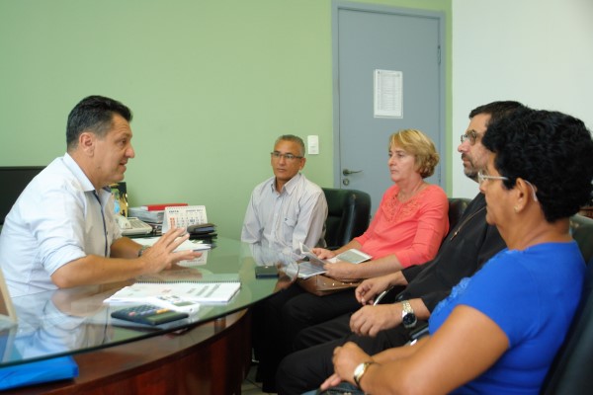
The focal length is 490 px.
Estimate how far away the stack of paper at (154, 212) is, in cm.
316.6
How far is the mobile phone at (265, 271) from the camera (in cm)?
172.0
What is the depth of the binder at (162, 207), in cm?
321.9
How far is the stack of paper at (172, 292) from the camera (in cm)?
142.4
